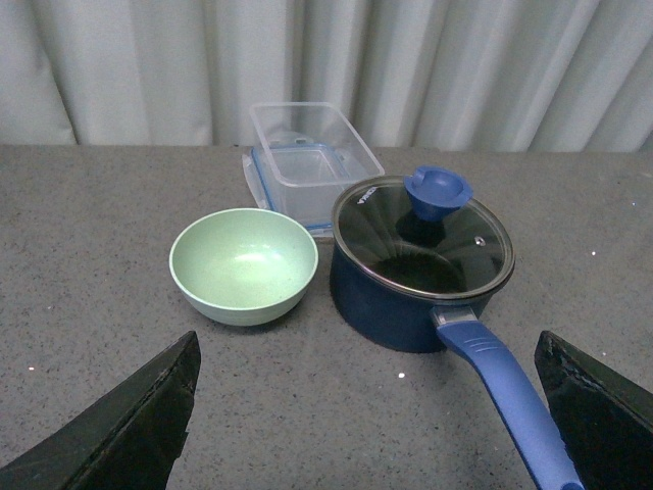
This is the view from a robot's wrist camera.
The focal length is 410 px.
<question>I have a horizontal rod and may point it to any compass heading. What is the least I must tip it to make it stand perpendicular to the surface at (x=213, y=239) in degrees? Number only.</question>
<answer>24</answer>
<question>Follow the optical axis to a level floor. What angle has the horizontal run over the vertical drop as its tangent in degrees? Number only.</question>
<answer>50</answer>
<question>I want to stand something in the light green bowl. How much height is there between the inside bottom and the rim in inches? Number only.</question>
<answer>2.0</answer>
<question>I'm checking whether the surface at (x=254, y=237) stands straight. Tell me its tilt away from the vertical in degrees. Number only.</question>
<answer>24</answer>
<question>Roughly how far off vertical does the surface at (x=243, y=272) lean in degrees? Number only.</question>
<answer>74</answer>
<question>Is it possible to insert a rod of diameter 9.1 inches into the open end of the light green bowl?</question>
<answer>no</answer>
